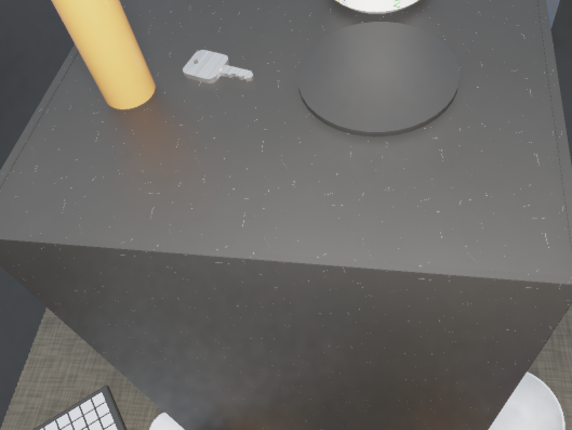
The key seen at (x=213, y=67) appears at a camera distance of 361 mm.
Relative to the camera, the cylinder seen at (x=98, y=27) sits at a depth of 306 mm.
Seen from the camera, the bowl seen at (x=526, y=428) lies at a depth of 787 mm.
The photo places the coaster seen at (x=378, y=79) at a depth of 336 mm.
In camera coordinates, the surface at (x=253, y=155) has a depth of 319 mm.
